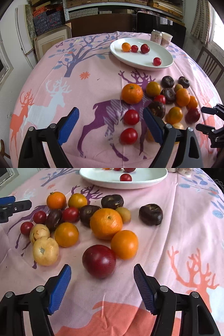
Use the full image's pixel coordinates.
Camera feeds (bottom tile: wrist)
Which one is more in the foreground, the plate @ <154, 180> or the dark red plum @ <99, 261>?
dark red plum
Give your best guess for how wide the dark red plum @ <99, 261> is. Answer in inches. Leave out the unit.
1.6
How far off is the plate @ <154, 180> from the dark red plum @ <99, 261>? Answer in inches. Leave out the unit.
8.1
